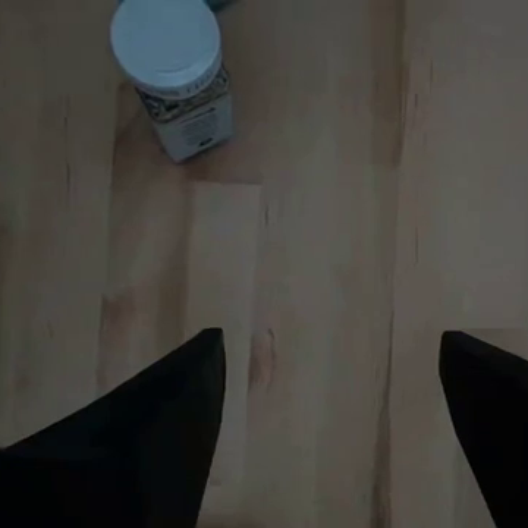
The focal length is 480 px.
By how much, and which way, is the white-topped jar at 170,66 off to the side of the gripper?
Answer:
From here, 6.2 cm left.
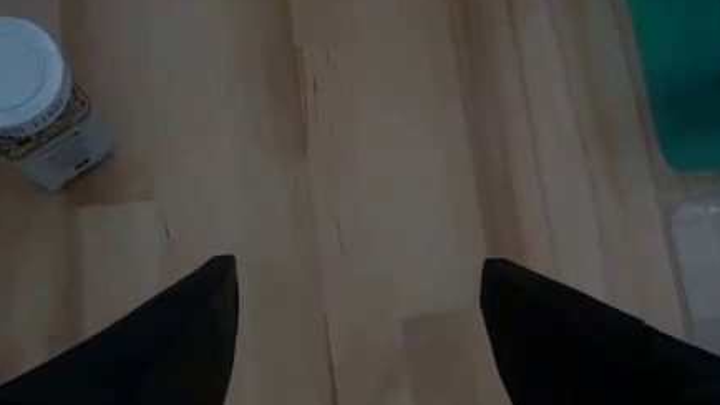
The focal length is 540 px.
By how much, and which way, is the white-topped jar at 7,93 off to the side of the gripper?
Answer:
From here, 12.5 cm left.
